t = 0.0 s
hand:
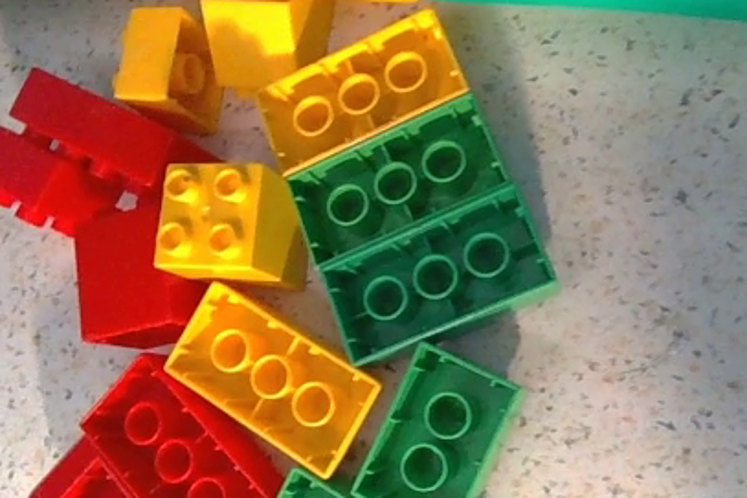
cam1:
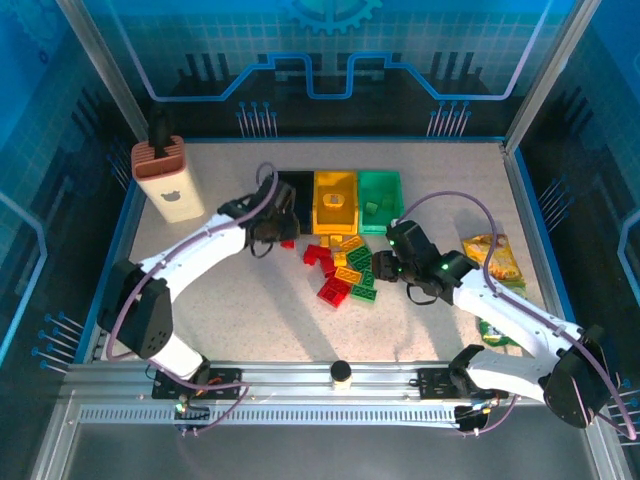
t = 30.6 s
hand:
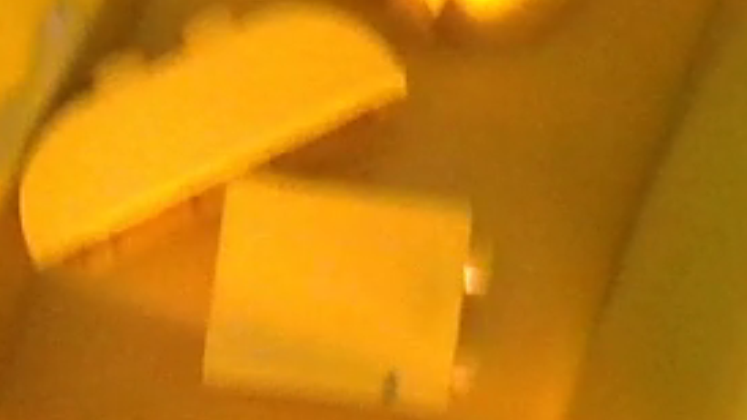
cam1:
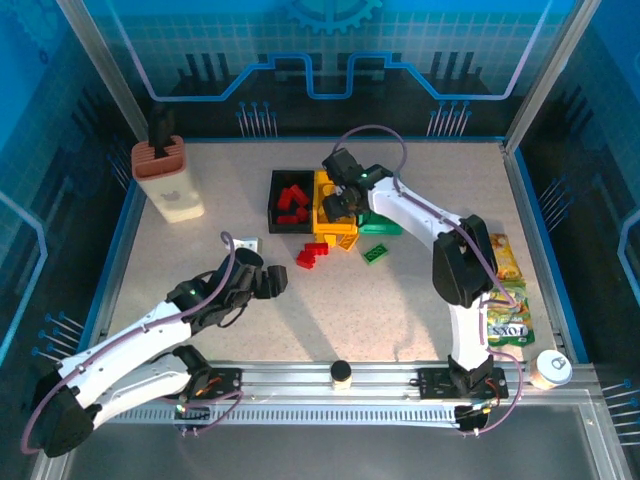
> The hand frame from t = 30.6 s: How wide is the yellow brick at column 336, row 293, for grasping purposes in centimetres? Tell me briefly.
About 4 centimetres.
